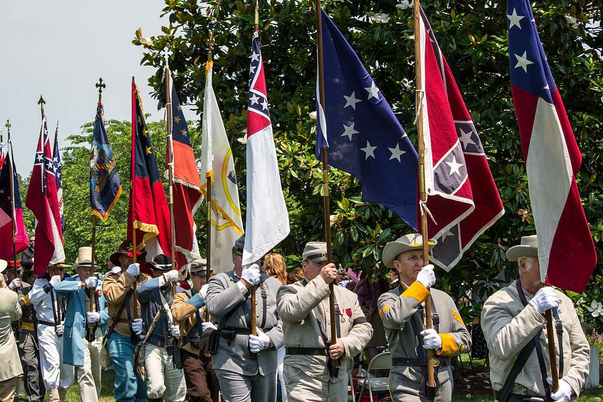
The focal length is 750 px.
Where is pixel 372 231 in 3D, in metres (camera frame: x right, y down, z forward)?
(0.95, 0.41, 10.10)

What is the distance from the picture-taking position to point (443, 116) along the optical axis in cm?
667

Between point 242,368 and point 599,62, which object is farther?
point 599,62

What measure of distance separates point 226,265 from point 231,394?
251 cm

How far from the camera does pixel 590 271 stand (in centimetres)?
557

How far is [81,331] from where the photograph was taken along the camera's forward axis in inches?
449

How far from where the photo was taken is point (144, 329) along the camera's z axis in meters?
10.1

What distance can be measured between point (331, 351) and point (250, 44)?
264 inches

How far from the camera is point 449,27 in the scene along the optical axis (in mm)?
10414

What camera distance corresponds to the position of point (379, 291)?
12.2 meters

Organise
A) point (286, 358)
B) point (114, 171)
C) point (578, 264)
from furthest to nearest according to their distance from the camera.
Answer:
point (114, 171), point (286, 358), point (578, 264)

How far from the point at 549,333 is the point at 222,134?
5623 mm

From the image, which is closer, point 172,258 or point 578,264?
point 578,264

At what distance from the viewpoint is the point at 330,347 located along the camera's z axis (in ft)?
21.6

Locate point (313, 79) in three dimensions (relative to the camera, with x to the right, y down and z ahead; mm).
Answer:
(191, -1932, 12000)

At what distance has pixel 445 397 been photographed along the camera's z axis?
6.16 m

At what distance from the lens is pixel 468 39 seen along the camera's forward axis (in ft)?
34.5

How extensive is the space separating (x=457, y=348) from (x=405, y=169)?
5.83 feet

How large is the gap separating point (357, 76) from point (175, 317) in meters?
3.96

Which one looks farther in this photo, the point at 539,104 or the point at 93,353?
the point at 93,353

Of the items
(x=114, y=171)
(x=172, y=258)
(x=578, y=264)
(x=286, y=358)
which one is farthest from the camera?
(x=114, y=171)

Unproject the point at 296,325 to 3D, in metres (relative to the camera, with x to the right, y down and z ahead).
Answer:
(-0.05, 1.13, 6.86)

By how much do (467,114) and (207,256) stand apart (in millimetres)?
3571
